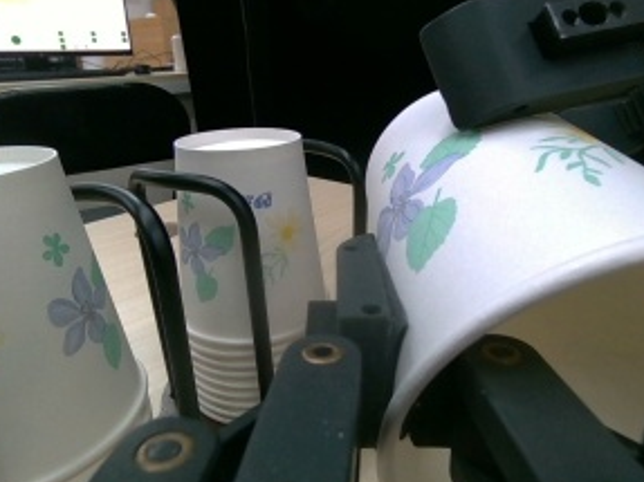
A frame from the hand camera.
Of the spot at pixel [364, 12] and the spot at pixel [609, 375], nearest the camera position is the spot at pixel [609, 375].
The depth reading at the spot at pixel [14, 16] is 58 in.
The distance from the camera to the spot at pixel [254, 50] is 51 in.
